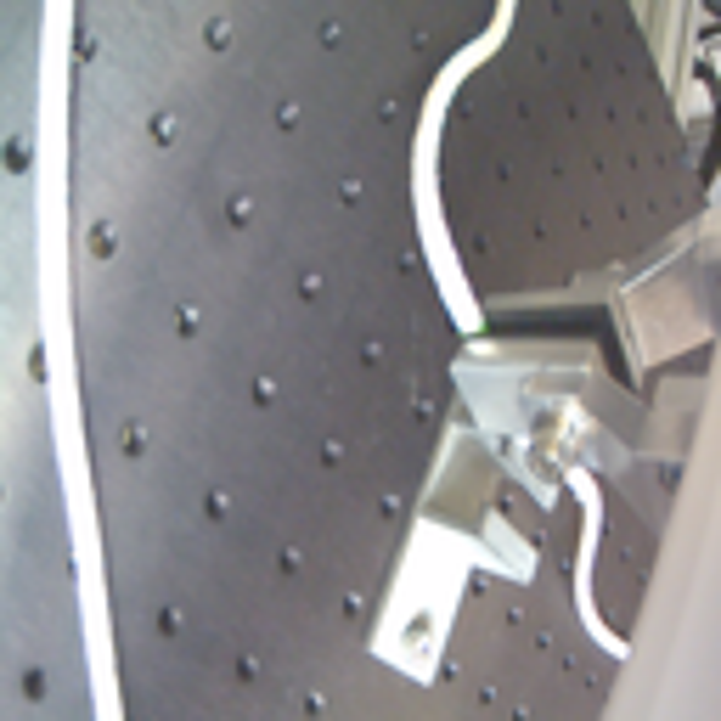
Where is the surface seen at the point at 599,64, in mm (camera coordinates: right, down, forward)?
(112, -101, 243)

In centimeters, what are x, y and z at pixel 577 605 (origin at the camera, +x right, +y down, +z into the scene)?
(9.5, 7.9, 23.2)

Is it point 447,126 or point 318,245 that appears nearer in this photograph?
point 318,245

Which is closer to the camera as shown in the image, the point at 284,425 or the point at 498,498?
the point at 284,425

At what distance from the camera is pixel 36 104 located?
111 mm

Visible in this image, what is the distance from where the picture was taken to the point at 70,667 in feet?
0.38

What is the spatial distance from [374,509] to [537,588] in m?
0.09

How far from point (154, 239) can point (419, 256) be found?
8.1 cm

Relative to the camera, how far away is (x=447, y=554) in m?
0.18

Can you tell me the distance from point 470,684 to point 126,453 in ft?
0.44

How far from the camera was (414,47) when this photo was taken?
0.17 m

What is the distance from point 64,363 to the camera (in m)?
0.11

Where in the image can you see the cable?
(425,177)

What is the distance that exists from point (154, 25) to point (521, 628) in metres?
0.19

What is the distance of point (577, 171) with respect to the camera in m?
0.23

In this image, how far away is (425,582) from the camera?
0.577ft

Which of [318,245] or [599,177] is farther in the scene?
[599,177]

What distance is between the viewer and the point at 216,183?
0.14m
